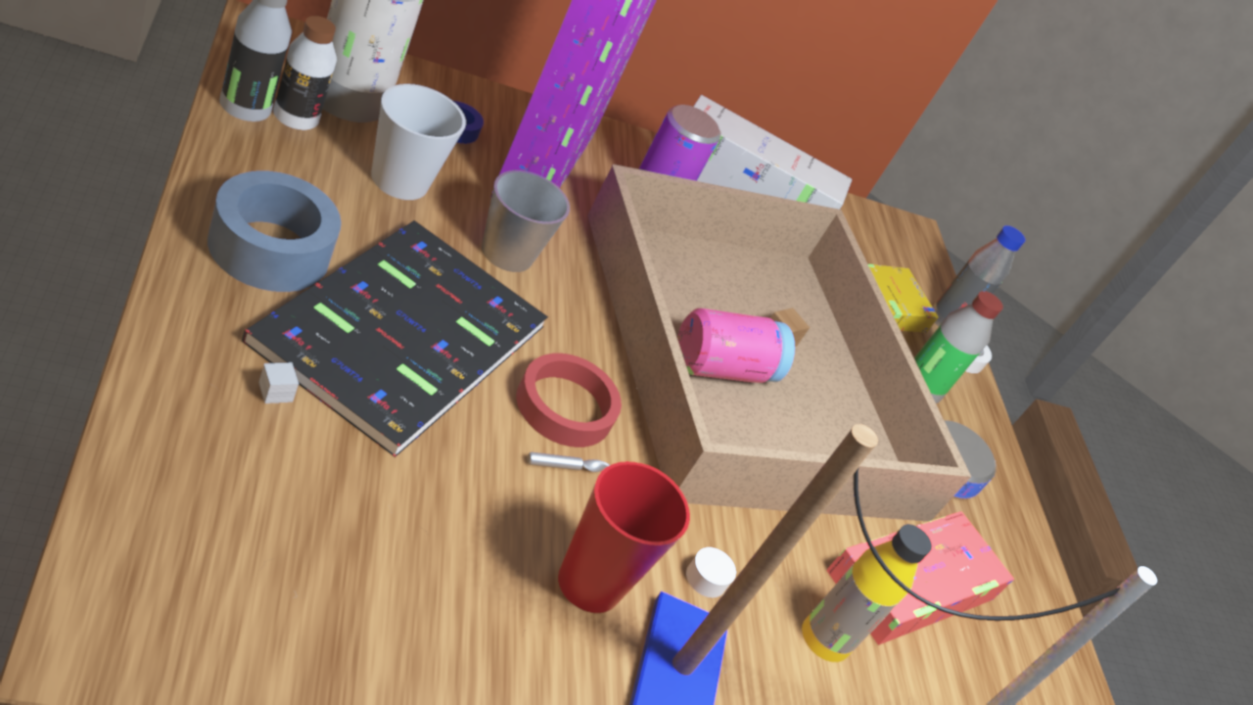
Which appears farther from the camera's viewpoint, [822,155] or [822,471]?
[822,155]

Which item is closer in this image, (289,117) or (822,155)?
(289,117)

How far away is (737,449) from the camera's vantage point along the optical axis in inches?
44.61

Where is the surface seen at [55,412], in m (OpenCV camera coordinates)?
(-0.952, 0.100, 2.105)

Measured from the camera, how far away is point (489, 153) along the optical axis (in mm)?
1432

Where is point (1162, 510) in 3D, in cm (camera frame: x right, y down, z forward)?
(134.6, 39.7, 317.2)

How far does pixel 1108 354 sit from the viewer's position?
11.615 ft

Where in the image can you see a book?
(397,335)

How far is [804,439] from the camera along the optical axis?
1.295 m

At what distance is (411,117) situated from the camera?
132.1 cm

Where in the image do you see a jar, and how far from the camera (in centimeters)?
(735, 346), 126.1 centimeters

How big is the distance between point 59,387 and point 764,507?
144.4cm

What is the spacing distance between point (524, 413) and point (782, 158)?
551 mm

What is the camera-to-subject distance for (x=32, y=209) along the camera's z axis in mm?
2396

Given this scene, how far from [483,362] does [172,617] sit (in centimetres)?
38.0

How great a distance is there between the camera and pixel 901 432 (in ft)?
4.369

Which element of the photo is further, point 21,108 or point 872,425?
point 21,108

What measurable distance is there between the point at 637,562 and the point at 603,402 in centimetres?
25.7

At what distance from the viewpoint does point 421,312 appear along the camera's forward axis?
1.185 meters
